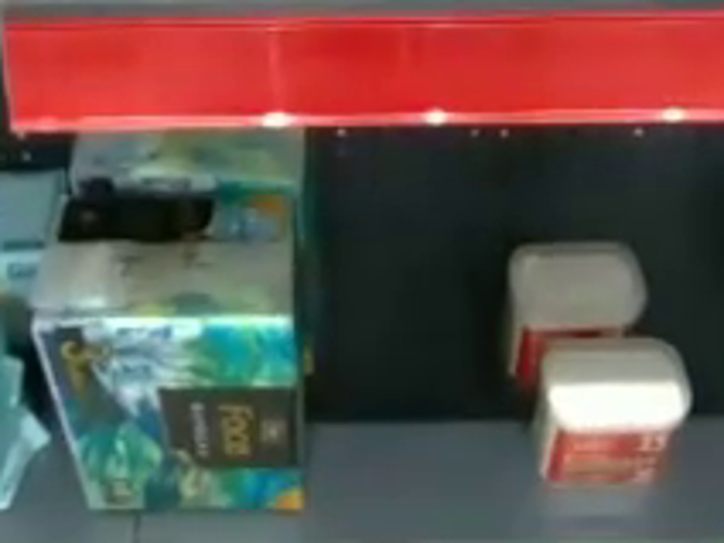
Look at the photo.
Q1. Camera-to-spot at (483, 517) range?
[A] 0.696 meters
[B] 0.454 meters
A1. [A]

Q2. Where along the depth axis is the spot at (233, 288), counting from the camera?
[A] 1.030 meters
[B] 0.312 meters
[C] 1.870 meters
[D] 0.567 meters
A2. [D]

Q3. Looking at this photo, what's the depth of the spot at (356, 97)?
[A] 0.239 meters
[B] 0.393 meters
[C] 0.646 meters
[D] 0.146 meters
A3. [B]

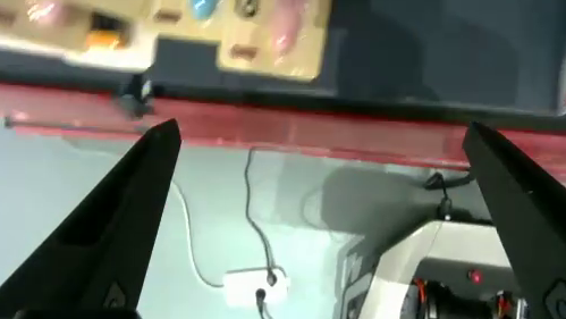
Q4. Camera-to-spot at (69, 21) range?
[A] 0.197 meters
[B] 0.342 meters
A4. [A]

Q5. Where along the depth axis is the spot at (321, 262), counting from the camera?
[A] 1.064 meters
[B] 1.866 meters
[C] 0.607 meters
A5. [A]

Q6. Looking at this photo, what's the depth of the spot at (28, 38)?
[A] 0.367 meters
[B] 0.189 meters
A6. [B]

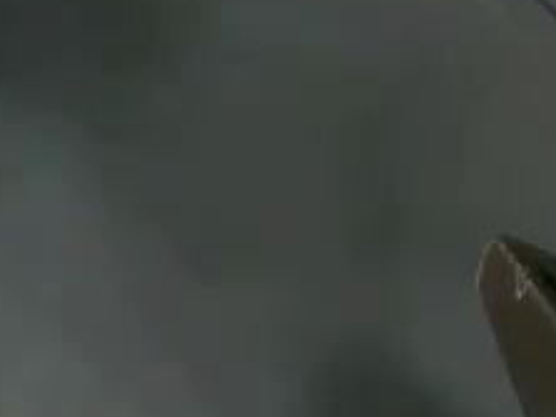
Q7. Camera-to-spot at (515, 98) range?
[A] 0.232 meters
[B] 0.395 meters
A7. [A]

Q8. Where along the depth axis is the spot at (100, 95), counting from the camera?
[A] 0.043 meters
[B] 0.088 meters
[C] 0.021 meters
[D] 0.181 meters
A8. [D]

Q9. Looking at this photo, what's the depth of the spot at (291, 130)?
[A] 0.019 meters
[B] 0.201 meters
[C] 0.092 meters
[D] 0.042 meters
A9. [B]

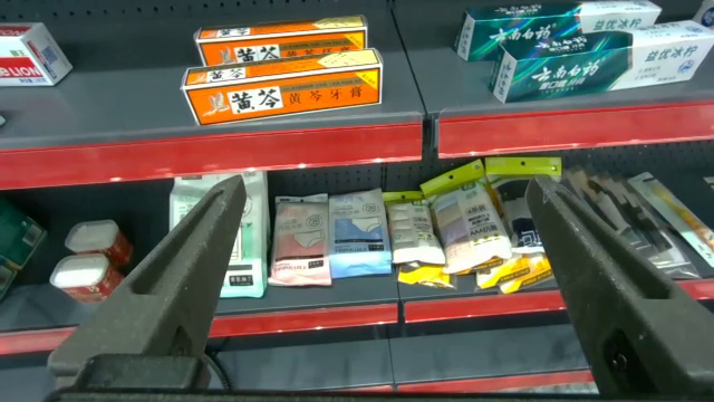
Q10. Camera-to-spot at (291, 255) range?
[A] 1.227 meters
[B] 3.660 meters
[C] 0.711 meters
[D] 2.120 meters
A10. [C]

Q11. Where along the depth axis is the spot at (491, 83), counting from the camera?
[A] 0.209 meters
[B] 0.385 meters
[C] 0.707 meters
A11. [B]

Q12. Looking at this photo, what's the depth of the spot at (490, 201)?
[A] 0.356 meters
[B] 3.087 meters
[C] 1.503 meters
[D] 0.731 meters
A12. [D]

